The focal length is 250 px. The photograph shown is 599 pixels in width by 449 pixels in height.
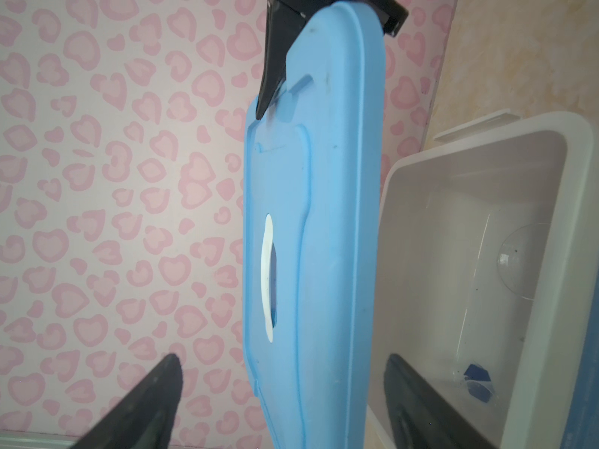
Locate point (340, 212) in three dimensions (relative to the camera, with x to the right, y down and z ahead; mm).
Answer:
(17, -5, 107)

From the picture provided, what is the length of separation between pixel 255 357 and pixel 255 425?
0.46 metres

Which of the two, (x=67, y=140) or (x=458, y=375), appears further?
(x=67, y=140)

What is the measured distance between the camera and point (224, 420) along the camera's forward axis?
601 mm

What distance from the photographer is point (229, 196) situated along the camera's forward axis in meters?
0.57

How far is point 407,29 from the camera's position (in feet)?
2.03

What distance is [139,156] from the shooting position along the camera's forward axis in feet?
1.73

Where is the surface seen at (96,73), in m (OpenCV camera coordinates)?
(-0.433, -0.300, 0.496)

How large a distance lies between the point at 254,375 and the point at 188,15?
2.163ft

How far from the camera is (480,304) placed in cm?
40.6

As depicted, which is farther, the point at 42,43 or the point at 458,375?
the point at 42,43

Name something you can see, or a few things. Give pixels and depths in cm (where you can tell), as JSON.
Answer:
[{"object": "white bin", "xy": [587, 156]}, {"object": "blue-based cylinder", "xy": [477, 378], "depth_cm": 38.4}, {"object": "blue lid", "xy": [318, 195], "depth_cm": 12.2}, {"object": "clear round dish", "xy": [516, 264]}]

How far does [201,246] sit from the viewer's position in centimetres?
56.6

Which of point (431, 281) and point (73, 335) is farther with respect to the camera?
point (73, 335)

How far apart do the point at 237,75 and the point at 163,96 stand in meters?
0.17

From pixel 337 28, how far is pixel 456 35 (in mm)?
658

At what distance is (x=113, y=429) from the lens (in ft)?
0.19

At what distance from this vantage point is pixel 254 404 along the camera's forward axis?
614 millimetres
